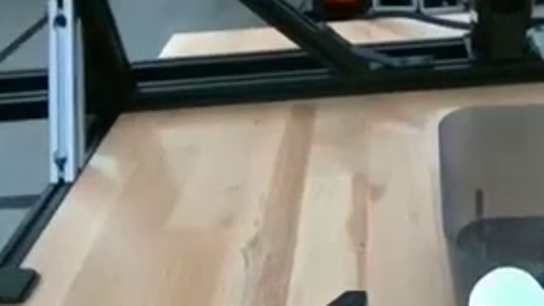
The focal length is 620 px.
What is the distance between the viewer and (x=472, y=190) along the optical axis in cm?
38.1

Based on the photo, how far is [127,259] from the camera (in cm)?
43.0

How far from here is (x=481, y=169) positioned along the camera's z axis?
374 millimetres

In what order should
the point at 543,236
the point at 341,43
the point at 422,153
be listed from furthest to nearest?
1. the point at 341,43
2. the point at 422,153
3. the point at 543,236

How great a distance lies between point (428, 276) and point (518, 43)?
0.277 metres

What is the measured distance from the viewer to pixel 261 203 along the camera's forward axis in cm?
45.6

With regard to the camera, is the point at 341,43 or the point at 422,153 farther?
the point at 341,43

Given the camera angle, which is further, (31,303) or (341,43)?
(341,43)

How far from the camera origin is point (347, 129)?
52.3 cm

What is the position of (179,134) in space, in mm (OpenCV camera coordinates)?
(-75, -14, 562)

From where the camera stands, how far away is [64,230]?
47.1 cm

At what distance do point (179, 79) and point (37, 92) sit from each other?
12.8cm

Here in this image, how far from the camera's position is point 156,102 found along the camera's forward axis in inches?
23.85

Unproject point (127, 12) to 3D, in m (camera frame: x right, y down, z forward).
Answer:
(-0.665, -0.669, 3.267)

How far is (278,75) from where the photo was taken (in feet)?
1.934

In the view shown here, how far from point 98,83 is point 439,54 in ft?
1.012

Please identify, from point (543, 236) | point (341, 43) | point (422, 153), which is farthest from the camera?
point (341, 43)

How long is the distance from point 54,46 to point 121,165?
11.2cm

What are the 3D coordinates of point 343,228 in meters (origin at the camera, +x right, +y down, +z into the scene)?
(0.049, 0.051, 0.413)

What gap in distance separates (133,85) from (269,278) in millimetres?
287

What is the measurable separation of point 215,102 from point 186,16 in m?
2.593

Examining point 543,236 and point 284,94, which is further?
point 284,94

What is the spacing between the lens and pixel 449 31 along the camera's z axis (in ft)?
2.048
